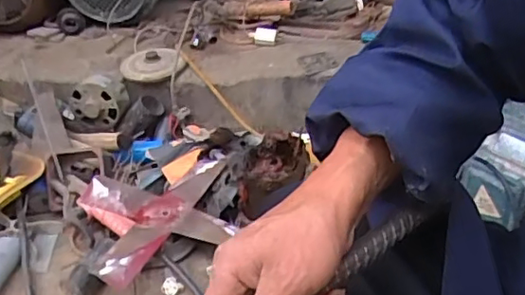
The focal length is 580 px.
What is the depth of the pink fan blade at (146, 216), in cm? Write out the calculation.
Edge pixels: (81, 194), (219, 175)
True size ~ 24.4 cm
Apparent size = sqrt((219 - 81)**2 + (194 - 175)**2) = 139 px
Distance = focal length * true size / apparent size = 580 * 24.4 / 139 = 101.8 cm
